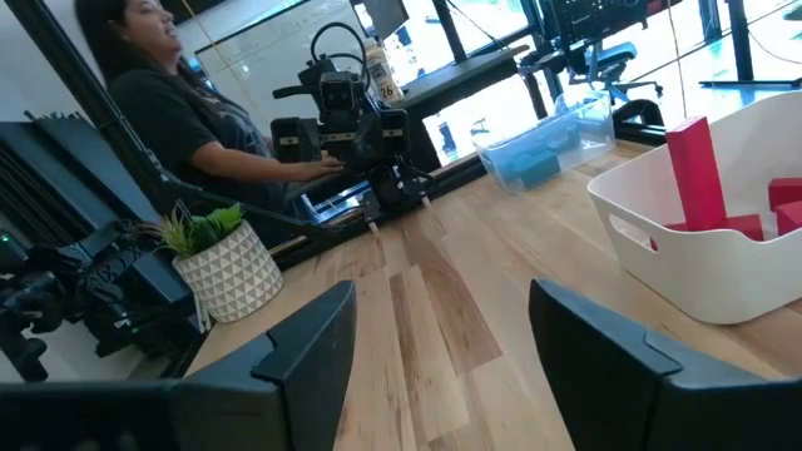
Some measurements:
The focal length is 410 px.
how far is the white bin at (728, 276) away from the gripper tips
Report lengths in cm. Roughly is fine. -> about 24 cm
you need to point at the red block at (689, 139) - up or down in your camera picture? -> up
From the wrist camera, does the red block at (689, 139) show up left or right of the gripper? -> right
What's the approach-axis offset to the red block at (689, 139) from the fingertips? Report lengths in cm. Roughly is fine. -> about 22 cm
